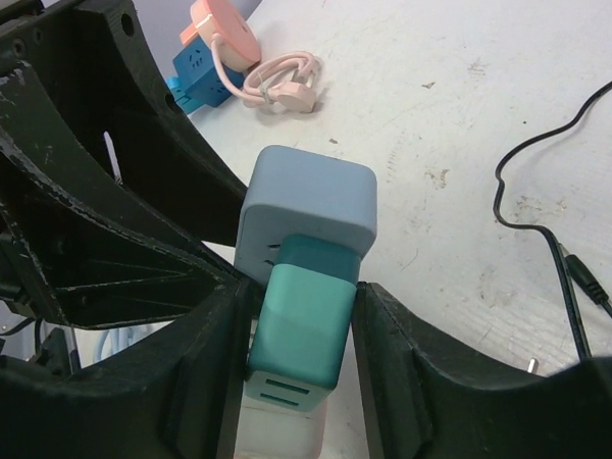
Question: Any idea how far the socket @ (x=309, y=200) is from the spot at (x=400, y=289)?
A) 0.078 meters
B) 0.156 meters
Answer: B

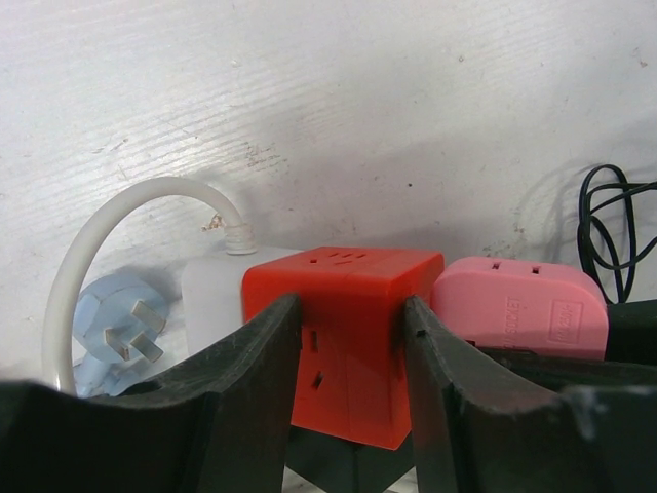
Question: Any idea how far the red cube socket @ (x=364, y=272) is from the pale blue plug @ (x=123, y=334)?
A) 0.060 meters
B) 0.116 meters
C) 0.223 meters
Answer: B

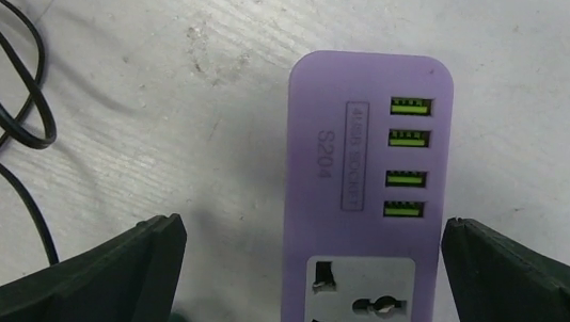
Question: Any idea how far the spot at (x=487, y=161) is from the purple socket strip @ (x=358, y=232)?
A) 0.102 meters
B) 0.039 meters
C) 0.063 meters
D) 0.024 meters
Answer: C

